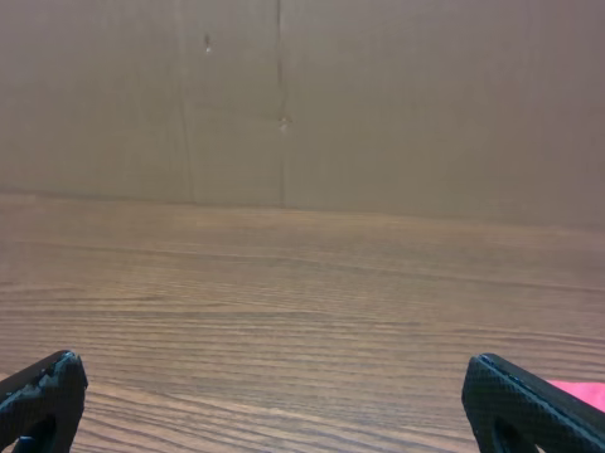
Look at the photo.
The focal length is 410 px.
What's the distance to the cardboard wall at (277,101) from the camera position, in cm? around 57.4 cm
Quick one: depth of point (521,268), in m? around 0.494 m
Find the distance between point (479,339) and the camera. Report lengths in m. around 0.383 m
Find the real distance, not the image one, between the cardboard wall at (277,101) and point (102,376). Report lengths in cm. around 41.1 cm
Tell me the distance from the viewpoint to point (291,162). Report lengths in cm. around 61.2 cm
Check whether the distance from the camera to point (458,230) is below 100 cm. yes
